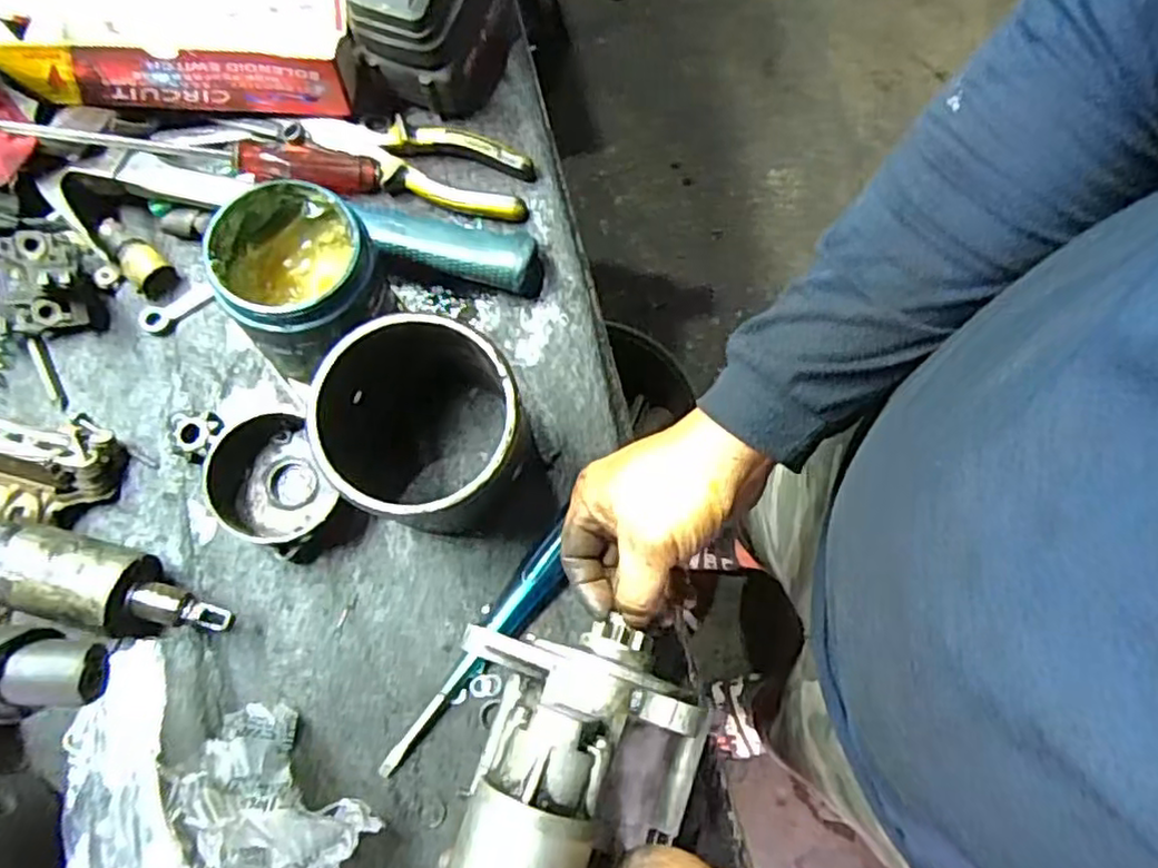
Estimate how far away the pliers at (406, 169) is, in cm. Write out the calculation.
Edge pixels: (299, 123), (526, 218)
Actual size parallel to the image plane ≈ 17.3 cm
Size in pixels = sqrt((526 - 299)^2 + (218 - 123)^2) = 246 px
Focal length ≈ 740 px
Distance = focal length * actual size / size in pixels = 740 * 17.3 / 246 = 52.0 cm
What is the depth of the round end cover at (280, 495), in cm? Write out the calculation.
Edge pixels: (280, 411), (281, 557)
Actual size parallel to the image plane ≈ 9.2 cm
Size in pixels = sqrt((281 - 280)^2 + (557 - 411)^2) = 146 px
Distance = focal length * actual size / size in pixels = 740 * 9.2 / 146 = 46.6 cm
